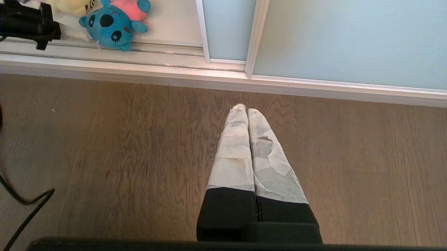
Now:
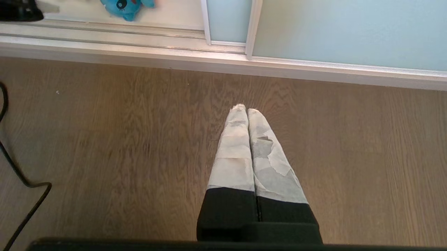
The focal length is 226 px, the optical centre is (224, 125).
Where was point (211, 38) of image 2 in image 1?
[210, 56]
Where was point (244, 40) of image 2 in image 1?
[244, 58]
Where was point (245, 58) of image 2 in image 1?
[245, 76]
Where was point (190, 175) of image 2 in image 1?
[189, 196]
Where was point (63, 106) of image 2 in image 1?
[59, 125]
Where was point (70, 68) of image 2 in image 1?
[67, 85]
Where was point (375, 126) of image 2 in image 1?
[379, 145]
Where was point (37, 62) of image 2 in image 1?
[32, 79]
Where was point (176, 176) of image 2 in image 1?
[175, 197]
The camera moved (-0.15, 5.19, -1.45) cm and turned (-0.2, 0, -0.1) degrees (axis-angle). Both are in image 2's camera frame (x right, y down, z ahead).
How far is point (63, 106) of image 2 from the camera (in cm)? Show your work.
Match in image 1: (59, 125)
Lens distortion: small
With the camera's turn undone = (59, 125) rotated by (0.2, 0, 0.1) degrees = (59, 124)
Parallax in y = 124 − 106 = 18 px
Pixels from centre = 124 − 125 = -1 px
Depth = (focal length × move down − pixels from centre × move ahead) ÷ parallax = (226 × 5.19 − (-1) × (-1.45)) ÷ 18 = (1172.94 − 1.45) ÷ 18 = 1171.49 ÷ 18 = 65.1 cm
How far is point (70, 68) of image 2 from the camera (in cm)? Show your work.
Match in image 1: (67, 85)
Lens distortion: small
With the camera's turn undone = (67, 85) rotated by (0.2, 0, 0.1) degrees = (67, 84)
Parallax in y = 84 − 68 = 16 px
Pixels from centre = 84 − 125 = -41 px
Depth = (focal length × move down − pixels from centre × move ahead) ÷ parallax = (226 × 5.19 − (-41) × (-1.45)) ÷ 16 = (1172.94 − 59.45) ÷ 16 = 1113.49 ÷ 16 = 69.6 cm
